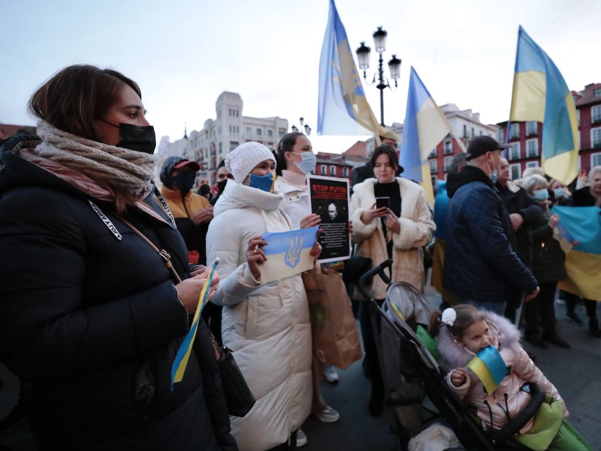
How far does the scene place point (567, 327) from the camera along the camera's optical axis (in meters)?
4.61

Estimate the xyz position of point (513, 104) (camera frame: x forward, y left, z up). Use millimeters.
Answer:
(4504, -2976, 1689)

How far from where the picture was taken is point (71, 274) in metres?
0.97

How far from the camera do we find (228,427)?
1.41m

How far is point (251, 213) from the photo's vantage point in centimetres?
219

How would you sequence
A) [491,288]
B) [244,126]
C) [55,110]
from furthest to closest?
[244,126] → [491,288] → [55,110]

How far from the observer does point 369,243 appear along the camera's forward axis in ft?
10.8

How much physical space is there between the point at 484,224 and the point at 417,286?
0.88 m

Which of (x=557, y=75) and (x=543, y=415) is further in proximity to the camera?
(x=557, y=75)

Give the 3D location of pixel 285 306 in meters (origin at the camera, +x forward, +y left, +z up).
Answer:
(2.09, 0.09, -0.50)

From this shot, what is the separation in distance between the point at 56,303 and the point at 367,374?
3.26 metres

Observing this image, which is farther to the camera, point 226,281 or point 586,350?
point 586,350

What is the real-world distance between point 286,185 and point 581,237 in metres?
4.33

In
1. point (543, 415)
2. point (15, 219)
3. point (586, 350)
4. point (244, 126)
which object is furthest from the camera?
point (244, 126)

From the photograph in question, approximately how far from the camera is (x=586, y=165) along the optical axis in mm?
38972

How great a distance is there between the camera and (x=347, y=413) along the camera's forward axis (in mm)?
2974

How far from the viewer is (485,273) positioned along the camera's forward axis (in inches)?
111

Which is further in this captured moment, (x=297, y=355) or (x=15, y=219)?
(x=297, y=355)

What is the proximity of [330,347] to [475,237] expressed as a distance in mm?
1598

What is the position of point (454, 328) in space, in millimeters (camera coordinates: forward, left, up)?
(2086, -979, -651)

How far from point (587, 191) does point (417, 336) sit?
179 inches

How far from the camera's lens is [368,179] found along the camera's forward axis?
11.6ft

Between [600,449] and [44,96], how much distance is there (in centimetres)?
384
